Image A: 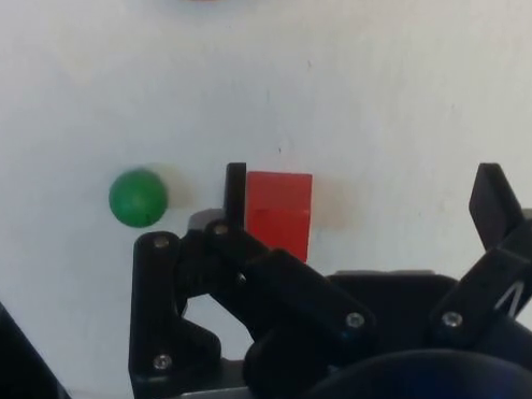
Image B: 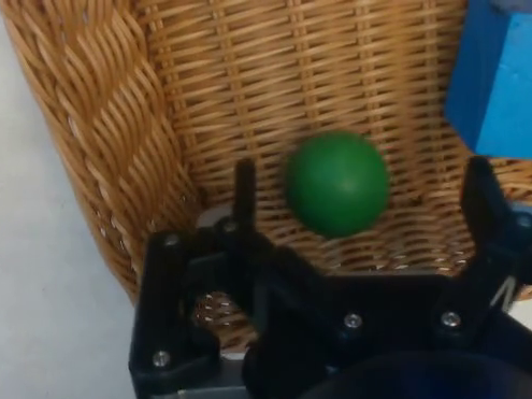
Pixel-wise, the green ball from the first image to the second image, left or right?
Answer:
right
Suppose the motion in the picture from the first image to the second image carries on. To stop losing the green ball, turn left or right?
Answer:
right
